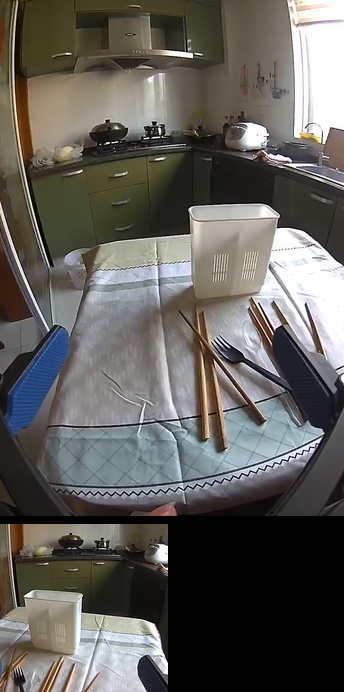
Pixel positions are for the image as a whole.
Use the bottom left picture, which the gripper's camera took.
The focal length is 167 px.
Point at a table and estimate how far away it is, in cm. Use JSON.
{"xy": [123, 677], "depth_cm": 36.2}
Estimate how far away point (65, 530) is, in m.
2.156
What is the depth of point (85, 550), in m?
2.140
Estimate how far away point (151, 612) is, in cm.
131.1
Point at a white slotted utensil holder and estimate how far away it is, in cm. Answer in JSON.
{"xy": [53, 621], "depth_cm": 41.6}
